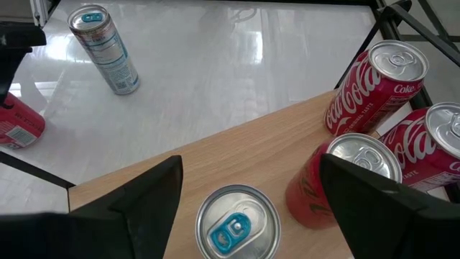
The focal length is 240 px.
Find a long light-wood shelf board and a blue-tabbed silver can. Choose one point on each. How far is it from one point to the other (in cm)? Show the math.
Long light-wood shelf board: at (254, 155), depth ≈ 30.2 cm
Blue-tabbed silver can: at (91, 25), depth ≈ 29.9 cm
Gap in the image plane ≈ 26.7 cm
Depth gap = 30.2 - 29.9 = 0.3 cm
Total distance = sqrt(gap in the image plane^2 + depth gap^2) = sqrt(26.7^2 + 0.3^2) = 26.7 cm
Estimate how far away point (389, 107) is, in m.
0.234
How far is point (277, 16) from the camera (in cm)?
52.0
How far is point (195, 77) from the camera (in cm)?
43.2
